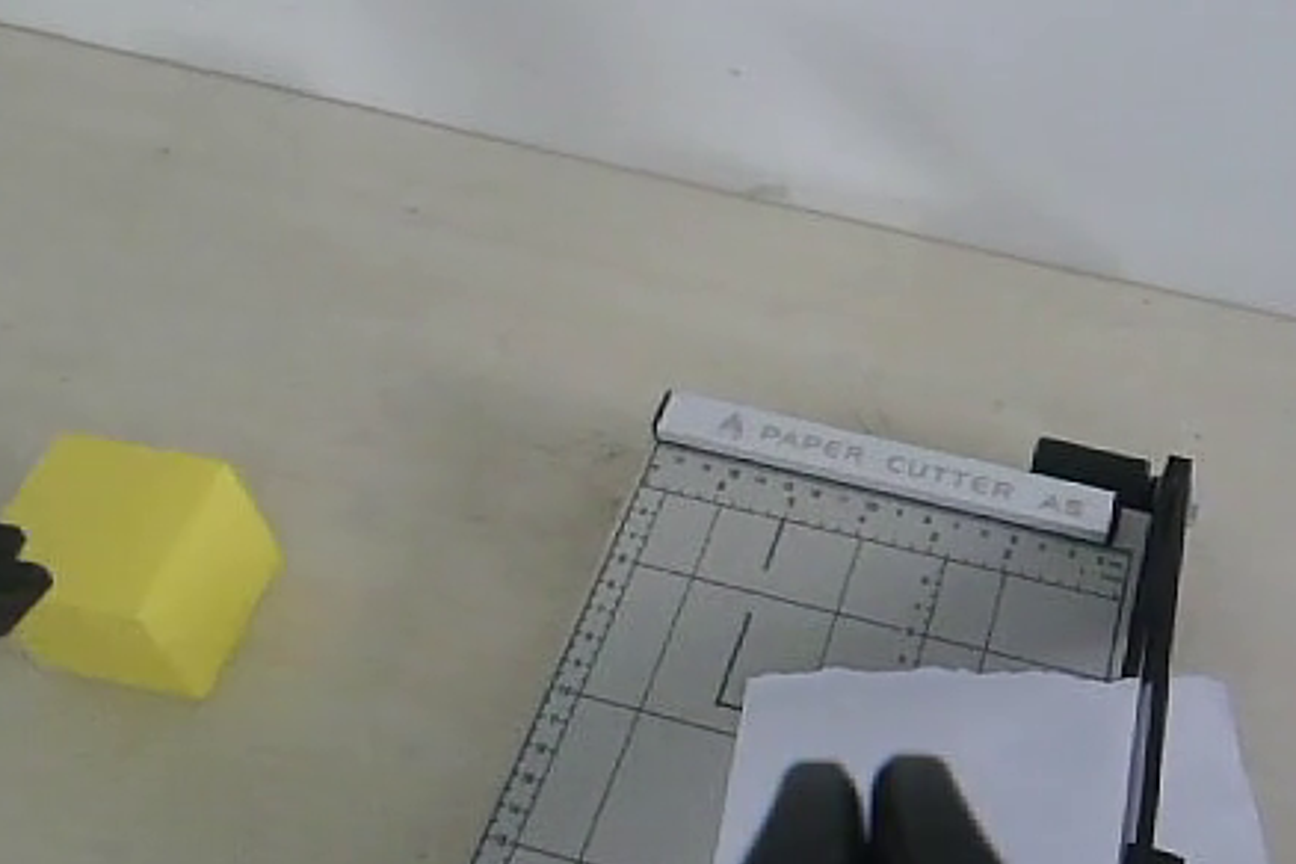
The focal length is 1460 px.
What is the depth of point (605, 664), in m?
0.471
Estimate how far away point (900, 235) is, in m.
0.632
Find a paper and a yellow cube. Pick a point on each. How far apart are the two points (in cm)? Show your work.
Paper: at (1034, 744), depth: about 45.6 cm
Yellow cube: at (158, 551), depth: about 47.0 cm
Gap in the image plane: about 28.4 cm
Depth gap = 47.0 - 45.6 = 1.4 cm
Total distance = sqrt(gap in the image plane^2 + depth gap^2) = sqrt(28.4^2 + 1.4^2) = 28.4 cm
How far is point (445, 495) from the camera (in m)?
0.554
